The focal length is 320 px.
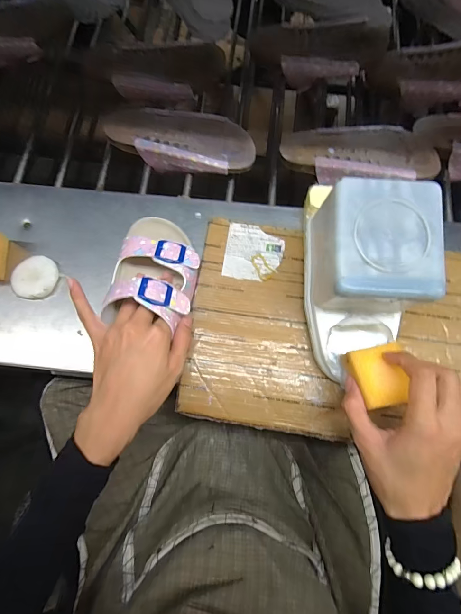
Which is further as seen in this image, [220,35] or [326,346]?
[220,35]

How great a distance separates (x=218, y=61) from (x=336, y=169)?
0.262m

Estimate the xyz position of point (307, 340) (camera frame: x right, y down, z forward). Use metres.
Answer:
(0.088, 0.039, 0.374)

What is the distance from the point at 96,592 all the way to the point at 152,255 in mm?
382

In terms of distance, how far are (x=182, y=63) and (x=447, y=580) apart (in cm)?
67.5

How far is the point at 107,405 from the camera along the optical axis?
28.8 centimetres

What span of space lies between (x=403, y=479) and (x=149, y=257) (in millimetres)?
318

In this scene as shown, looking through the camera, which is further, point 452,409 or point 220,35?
point 220,35

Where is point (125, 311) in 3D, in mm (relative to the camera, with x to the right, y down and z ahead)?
(-107, 5, 332)

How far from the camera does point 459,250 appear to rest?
16.16 inches

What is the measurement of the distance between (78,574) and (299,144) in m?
0.650

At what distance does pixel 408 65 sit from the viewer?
0.518 meters

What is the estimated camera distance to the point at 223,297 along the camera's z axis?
0.391m

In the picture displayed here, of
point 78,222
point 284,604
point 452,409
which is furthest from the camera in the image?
point 78,222

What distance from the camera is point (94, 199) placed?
42.6 cm

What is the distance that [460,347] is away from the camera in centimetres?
37.3

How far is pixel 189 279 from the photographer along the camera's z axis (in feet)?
1.210

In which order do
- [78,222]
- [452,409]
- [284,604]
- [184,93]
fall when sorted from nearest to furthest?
[452,409], [284,604], [78,222], [184,93]

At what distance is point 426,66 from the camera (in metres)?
0.511

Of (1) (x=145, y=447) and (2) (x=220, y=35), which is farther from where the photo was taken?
(2) (x=220, y=35)

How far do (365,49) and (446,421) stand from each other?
0.567 meters

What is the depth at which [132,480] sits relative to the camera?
0.446m

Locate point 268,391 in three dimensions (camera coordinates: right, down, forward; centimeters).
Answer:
(4.2, 9.4, 36.1)
